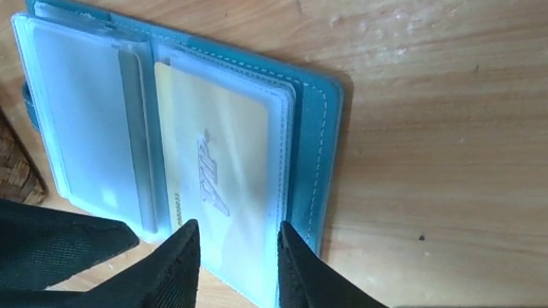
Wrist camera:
Input: As seen in the frame, on which horizontal side of the card holder @ [186, 125] are the fingertips?
Output: right
Input: So, is the yellow card within 3.6 cm of the straight line the gripper's pointing along? Write 1 for yes and 0 for no.
Output: 1
Input: Would moving the gripper ahead by 6.6 cm carry its fingertips past the card holder @ [186, 125]? Write 1 for yes and 0 for no.
Output: 1
